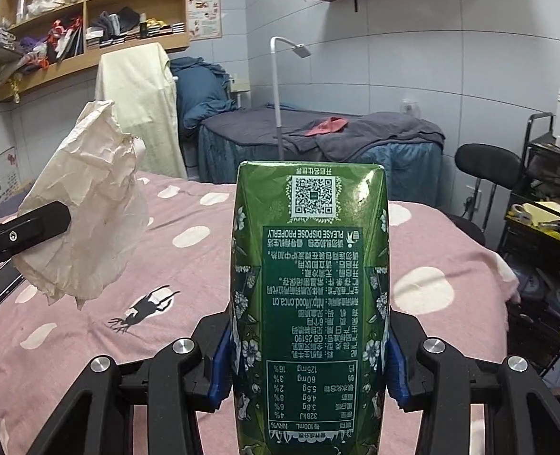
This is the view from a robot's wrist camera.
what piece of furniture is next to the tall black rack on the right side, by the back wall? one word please chair
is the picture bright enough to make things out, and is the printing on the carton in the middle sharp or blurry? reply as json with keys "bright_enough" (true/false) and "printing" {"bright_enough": true, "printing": "sharp"}
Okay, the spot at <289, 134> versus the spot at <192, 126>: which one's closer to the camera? The spot at <289, 134>.
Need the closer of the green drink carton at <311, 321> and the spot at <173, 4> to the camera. The green drink carton at <311, 321>.
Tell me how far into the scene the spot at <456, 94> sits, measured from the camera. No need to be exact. About 102 cm.
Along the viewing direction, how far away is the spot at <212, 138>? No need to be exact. About 181 cm.
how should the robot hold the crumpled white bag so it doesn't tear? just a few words gently, with a light grip
